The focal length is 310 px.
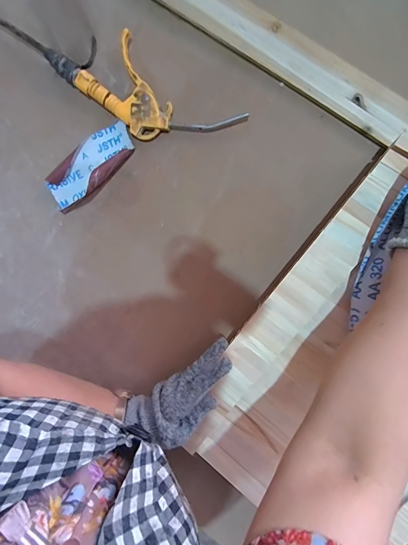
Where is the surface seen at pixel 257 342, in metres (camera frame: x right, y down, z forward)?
(0.066, 0.086, 0.379)

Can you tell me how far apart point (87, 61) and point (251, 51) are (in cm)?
21.8

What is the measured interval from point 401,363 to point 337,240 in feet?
0.49

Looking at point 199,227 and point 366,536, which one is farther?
point 199,227

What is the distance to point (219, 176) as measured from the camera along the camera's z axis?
40.2 centimetres

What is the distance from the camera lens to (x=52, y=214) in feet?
1.49

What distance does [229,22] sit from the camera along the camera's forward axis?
0.36 meters

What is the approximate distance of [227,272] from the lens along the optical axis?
417 mm

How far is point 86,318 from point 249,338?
0.826 feet

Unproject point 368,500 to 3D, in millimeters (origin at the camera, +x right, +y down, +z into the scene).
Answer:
(114, 158, 212)

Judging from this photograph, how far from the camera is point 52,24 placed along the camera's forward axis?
1.331 feet

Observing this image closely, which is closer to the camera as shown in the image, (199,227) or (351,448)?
(351,448)

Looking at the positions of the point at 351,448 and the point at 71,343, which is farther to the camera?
the point at 71,343

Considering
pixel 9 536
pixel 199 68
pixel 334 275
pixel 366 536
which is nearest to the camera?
pixel 9 536

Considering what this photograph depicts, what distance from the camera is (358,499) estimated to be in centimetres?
21.3

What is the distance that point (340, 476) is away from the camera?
0.22m

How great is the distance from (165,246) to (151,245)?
0.02 m

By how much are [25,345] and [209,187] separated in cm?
38.4

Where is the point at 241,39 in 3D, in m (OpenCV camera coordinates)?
(0.044, -0.276, 0.362)

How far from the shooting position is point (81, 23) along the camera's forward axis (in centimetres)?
39.8

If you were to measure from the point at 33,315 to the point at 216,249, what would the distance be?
0.31 m

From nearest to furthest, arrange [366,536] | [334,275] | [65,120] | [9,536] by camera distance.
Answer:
[9,536] < [366,536] < [334,275] < [65,120]

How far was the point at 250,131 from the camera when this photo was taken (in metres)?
0.39
